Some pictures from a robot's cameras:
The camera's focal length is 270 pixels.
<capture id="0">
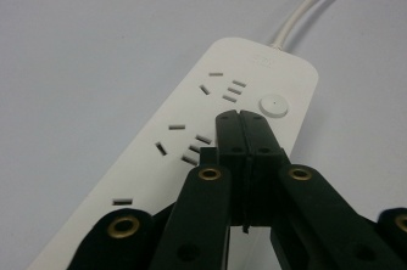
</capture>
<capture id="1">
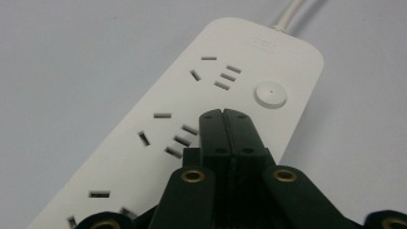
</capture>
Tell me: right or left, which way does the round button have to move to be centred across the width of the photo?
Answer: left
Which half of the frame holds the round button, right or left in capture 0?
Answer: right
